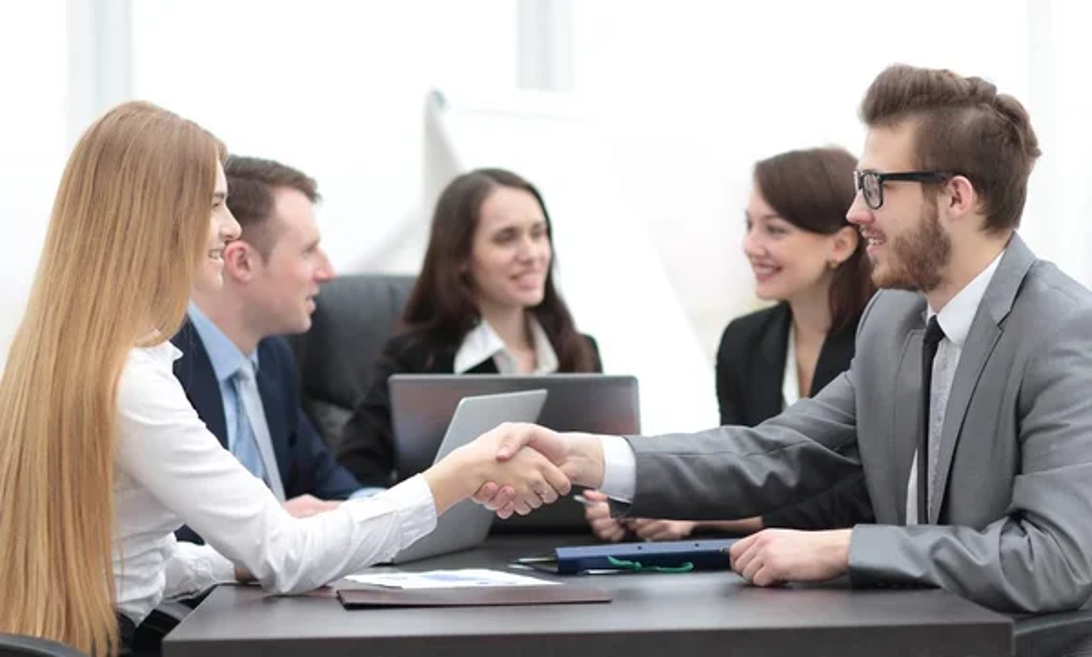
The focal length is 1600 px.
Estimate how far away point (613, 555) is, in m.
2.26
